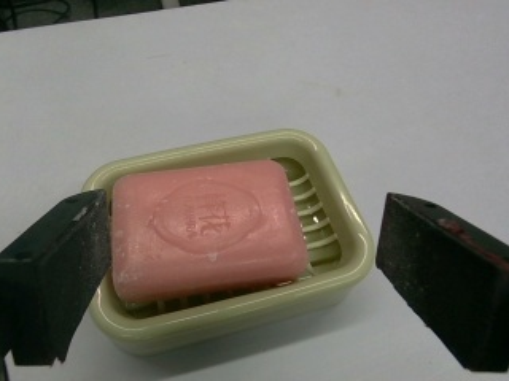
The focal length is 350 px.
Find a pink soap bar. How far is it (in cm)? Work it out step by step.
Position in the image: (207, 227)
Endpoints: (196, 168), (213, 290)
Size in pixels = √((213 − 196)² + (290 − 168)²) = 123 px
True size ≈ 5.2 cm
Distance = focal length × true size ÷ size in pixels = 350 × 5.2 ÷ 123 = 14.8 cm
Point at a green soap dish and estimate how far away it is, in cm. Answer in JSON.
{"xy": [342, 238], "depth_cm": 15.6}
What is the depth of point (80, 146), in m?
0.21
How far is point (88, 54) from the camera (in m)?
0.25
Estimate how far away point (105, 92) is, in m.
0.23
